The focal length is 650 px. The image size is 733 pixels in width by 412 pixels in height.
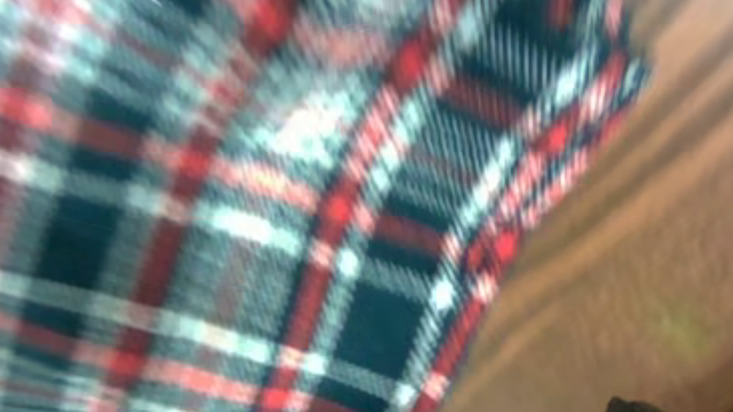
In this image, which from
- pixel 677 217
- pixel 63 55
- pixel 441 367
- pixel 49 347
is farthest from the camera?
pixel 677 217

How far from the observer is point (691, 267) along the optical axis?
209mm

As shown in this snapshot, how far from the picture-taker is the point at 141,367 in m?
0.146

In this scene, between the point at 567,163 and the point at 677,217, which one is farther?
the point at 677,217

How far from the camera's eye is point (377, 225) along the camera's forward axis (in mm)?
153

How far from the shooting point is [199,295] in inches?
5.74

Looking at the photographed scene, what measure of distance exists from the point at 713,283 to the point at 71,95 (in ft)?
0.636

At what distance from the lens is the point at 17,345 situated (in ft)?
0.454

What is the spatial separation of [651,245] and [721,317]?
39mm

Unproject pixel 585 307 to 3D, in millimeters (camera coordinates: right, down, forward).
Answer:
(68, 32, 212)

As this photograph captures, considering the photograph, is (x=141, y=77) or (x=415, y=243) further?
(x=415, y=243)

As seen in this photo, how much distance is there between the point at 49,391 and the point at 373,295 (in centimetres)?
8.0

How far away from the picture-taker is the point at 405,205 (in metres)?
0.154

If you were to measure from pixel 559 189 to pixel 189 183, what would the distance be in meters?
0.085

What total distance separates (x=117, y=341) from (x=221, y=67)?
0.067m

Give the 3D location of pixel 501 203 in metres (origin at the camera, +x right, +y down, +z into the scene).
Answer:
(0.031, -0.001, 0.154)

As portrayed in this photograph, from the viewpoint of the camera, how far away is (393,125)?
0.477ft

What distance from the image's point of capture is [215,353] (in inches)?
5.87

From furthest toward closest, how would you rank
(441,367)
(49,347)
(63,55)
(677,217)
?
(677,217), (441,367), (49,347), (63,55)

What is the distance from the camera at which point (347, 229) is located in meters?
0.152

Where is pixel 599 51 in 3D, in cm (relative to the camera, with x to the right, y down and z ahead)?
(4.5, -3.1, 13.2)

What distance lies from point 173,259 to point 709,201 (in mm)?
154
